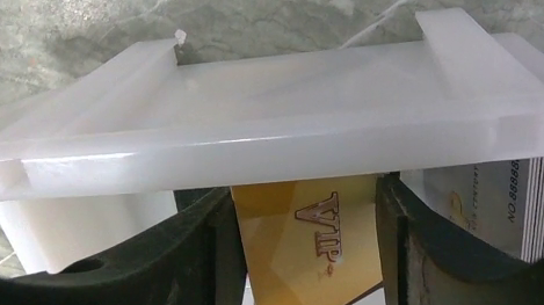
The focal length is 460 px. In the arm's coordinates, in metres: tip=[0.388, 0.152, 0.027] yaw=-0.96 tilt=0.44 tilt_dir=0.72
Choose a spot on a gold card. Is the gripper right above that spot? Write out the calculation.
Gold card: pixel (307, 231)
Going straight down, the gripper lands at: (323, 175)
Error right in the picture ≈ -0.003 m
Error up in the picture ≈ -0.004 m
Picture right, in the arm's axes = (cos(yaw), sin(yaw)) = (cos(-0.96), sin(-0.96)) = (0.574, -0.819)
Picture up, in the arm's axes = (-sin(yaw), cos(yaw)) = (0.819, 0.574)
Move = error right * picture right + error up * picture up = -0.003 * (0.574, -0.819) + (-0.004) * (0.819, 0.574) = (-0.005, 0.000) m
Goal = tip + move = (0.388, 0.152) + (-0.005, 0.000) = (0.383, 0.152) m
Distance to move = sqrt((-0.005)^2 + 0.000^2) = 0.005 m
Lined up (within 0.02 m)? 0.005 < 0.02, so yes
